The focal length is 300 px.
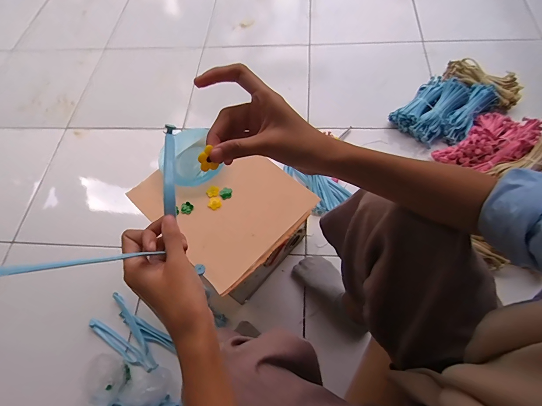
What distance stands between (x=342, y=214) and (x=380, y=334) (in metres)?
0.191

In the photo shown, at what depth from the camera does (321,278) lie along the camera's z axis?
2.225 feet

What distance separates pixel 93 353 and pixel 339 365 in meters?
0.539

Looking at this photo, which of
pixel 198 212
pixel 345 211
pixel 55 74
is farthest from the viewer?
pixel 55 74

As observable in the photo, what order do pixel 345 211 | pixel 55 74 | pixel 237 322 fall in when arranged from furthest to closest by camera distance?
pixel 55 74, pixel 237 322, pixel 345 211

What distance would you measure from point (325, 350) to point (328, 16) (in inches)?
51.41

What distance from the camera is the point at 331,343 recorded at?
0.659 m

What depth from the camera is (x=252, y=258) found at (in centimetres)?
50.0

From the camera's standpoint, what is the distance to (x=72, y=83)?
3.435ft

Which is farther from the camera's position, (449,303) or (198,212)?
(198,212)

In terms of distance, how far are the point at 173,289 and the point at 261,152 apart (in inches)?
5.49

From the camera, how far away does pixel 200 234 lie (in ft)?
1.737

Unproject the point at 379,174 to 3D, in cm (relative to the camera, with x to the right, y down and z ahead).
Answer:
(10.6, -2.7, 29.4)

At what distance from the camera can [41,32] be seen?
117.8 cm

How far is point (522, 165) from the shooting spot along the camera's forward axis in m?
0.630

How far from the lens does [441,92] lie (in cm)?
85.4

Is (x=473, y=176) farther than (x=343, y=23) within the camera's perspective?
No

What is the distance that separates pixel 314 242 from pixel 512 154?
18.56 inches

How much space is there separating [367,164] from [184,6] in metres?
1.267

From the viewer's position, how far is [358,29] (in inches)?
51.93

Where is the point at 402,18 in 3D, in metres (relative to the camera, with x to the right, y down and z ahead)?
(0.529, -0.744, 1.220)

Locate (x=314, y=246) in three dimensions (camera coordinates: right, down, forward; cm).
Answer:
(10.6, 10.8, 74.6)

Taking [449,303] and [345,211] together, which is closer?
[449,303]
